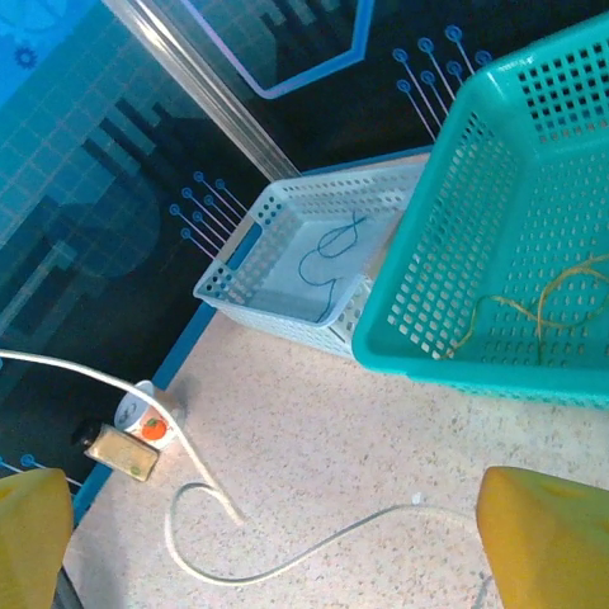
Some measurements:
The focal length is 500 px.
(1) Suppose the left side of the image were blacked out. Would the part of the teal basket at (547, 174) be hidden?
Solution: no
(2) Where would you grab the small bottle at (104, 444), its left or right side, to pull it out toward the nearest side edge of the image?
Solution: left
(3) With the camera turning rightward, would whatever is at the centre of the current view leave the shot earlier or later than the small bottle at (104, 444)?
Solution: later
